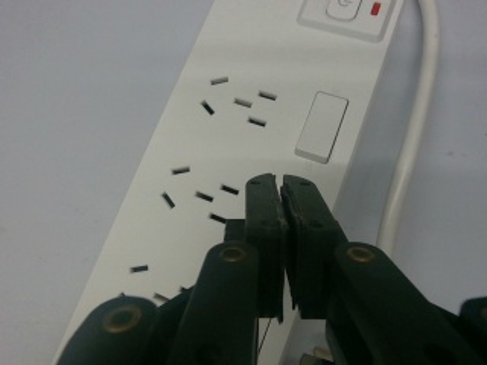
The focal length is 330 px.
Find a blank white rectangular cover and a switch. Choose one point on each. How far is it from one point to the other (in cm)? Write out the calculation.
Blank white rectangular cover: at (321, 125), depth: about 13.5 cm
Switch: at (344, 17), depth: about 14.3 cm
Offset in the image plane: about 5.0 cm
Depth offset = 14.3 - 13.5 = 0.8 cm
Distance = sqrt(offset in the image plane^2 + depth offset^2) = sqrt(5.0^2 + 0.8^2) = 5.1 cm
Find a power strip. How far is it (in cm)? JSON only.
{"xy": [247, 152], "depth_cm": 13.9}
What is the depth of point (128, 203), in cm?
14.2
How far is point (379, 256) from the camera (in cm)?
7.0
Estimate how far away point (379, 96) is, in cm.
16.0
